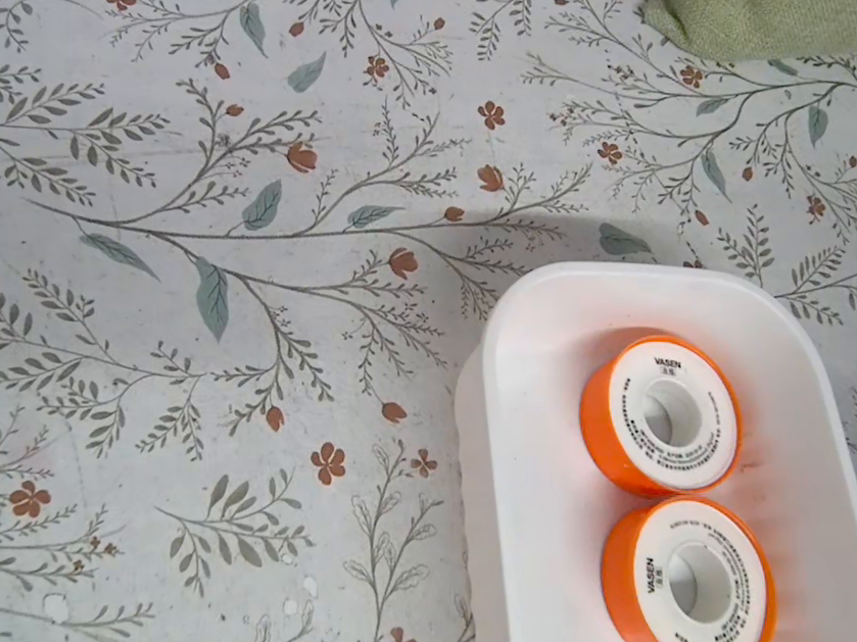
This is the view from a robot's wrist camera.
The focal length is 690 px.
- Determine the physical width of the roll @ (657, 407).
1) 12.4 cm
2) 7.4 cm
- 2
